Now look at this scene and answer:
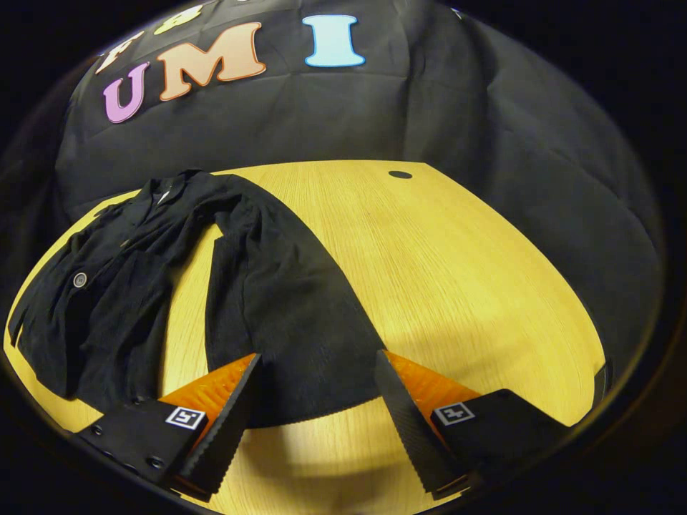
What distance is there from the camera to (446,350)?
14.8 cm

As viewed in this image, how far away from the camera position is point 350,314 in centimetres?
17.1

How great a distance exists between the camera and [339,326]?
16.2 centimetres

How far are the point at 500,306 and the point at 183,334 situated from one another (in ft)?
0.916

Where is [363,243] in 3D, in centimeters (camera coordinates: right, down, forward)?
(2.1, -1.7, 25.2)

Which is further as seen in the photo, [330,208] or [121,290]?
[330,208]

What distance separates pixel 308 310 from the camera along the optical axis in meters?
0.172

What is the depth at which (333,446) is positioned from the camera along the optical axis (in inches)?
3.59

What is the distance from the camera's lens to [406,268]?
0.727ft

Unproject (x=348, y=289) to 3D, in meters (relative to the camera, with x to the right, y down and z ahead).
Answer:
(0.005, 0.029, 0.191)

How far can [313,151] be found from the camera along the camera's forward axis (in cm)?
59.9

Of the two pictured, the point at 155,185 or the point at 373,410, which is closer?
the point at 373,410

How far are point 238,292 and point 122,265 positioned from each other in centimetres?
16.1

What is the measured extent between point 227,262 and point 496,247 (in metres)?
0.318

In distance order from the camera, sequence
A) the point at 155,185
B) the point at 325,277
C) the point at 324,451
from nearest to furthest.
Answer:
the point at 324,451, the point at 325,277, the point at 155,185

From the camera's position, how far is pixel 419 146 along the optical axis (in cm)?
60.1

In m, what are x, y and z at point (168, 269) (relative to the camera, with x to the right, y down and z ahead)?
(-0.181, 0.009, 0.197)

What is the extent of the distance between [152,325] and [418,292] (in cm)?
23.5

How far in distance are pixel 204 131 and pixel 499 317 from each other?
2.625 ft

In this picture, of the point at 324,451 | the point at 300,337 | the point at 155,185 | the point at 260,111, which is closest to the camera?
the point at 324,451

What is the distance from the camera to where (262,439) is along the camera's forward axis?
9.1cm
